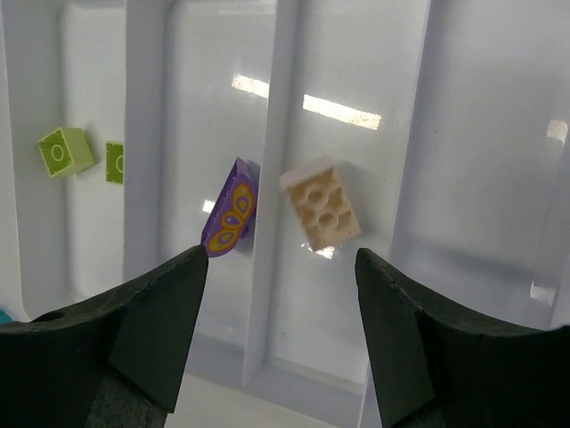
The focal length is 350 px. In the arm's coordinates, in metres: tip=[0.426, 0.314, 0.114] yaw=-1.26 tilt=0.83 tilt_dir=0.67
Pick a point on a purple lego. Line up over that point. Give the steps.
Purple lego: pixel (232, 213)
Where the gripper would land: (325, 231)
Gap right in the picture ≈ -0.055 m
Gap up in the picture ≈ 0.010 m
Picture right, in the arm's axes = (cos(yaw), sin(yaw)) = (cos(-1.26), sin(-1.26)) = (0.306, -0.952)
Picture up, in the arm's axes = (-sin(yaw), cos(yaw)) = (0.952, 0.306)
Move = gap right × picture right + gap up × picture up = -0.055 × (0.306, -0.952) + 0.010 × (0.952, 0.306) = (-0.007, 0.055) m
New position = tip + move = (0.426, 0.314) + (-0.007, 0.055) = (0.419, 0.369) m
Length of the move = √((-0.007)² + 0.055²) = 0.055 m
Lined up to begin with (within 0.02 m)? 0.055 ≥ 0.02, so no
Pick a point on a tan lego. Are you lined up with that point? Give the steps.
Tan lego: pixel (315, 192)
Where the gripper would land: (325, 231)
Gap right in the picture ≈ -0.006 m
Gap up in the picture ≈ 0.024 m
Picture right, in the arm's axes = (cos(yaw), sin(yaw)) = (cos(-1.26), sin(-1.26)) = (0.306, -0.952)
Picture up, in the arm's axes = (-sin(yaw), cos(yaw)) = (0.952, 0.306)
Move = gap right × picture right + gap up × picture up = -0.006 × (0.306, -0.952) + 0.024 × (0.952, 0.306) = (0.021, 0.013) m
New position = tip + move = (0.426, 0.314) + (0.021, 0.013) = (0.447, 0.327) m
Length of the move = √(0.021² + 0.013²) = 0.025 m
Lined up (within 0.02 m)? 0.025 ≥ 0.02, so no
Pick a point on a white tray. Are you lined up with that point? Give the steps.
White tray: pixel (446, 89)
Where the gripper would land: (325, 231)
Gap right in the picture ≈ 0.065 m
Gap up in the picture ≈ 0.082 m
Picture right, in the arm's axes = (cos(yaw), sin(yaw)) = (cos(-1.26), sin(-1.26)) = (0.306, -0.952)
Picture up, in the arm's axes = (-sin(yaw), cos(yaw)) = (0.952, 0.306)
Move = gap right × picture right + gap up × picture up = 0.065 × (0.306, -0.952) + 0.082 × (0.952, 0.306) = (0.098, -0.037) m
New position = tip + move = (0.426, 0.314) + (0.098, -0.037) = (0.524, 0.277) m
Length of the move = √(0.098² + (-0.037)²) = 0.105 m
Lined up (within 0.02 m)? 0.105 ≥ 0.02, so no
